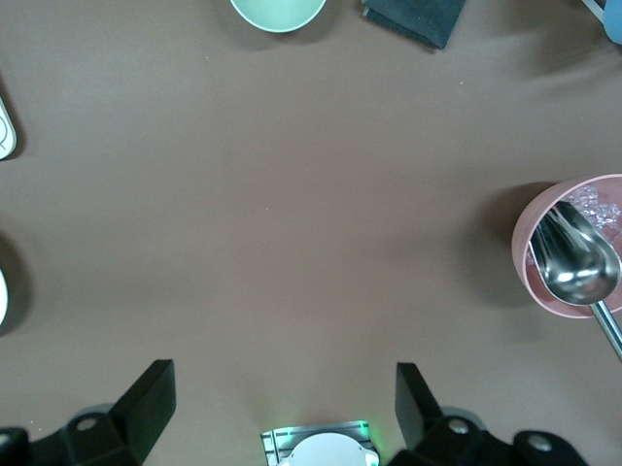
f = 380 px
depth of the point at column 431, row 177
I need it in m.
0.533 m
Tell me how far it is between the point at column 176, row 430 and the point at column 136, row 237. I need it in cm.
37.2 cm
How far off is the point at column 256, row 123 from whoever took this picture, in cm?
50.5 cm
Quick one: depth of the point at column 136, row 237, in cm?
55.5 cm
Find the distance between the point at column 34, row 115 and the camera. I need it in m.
0.496 m
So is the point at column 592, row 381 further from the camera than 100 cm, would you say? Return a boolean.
False
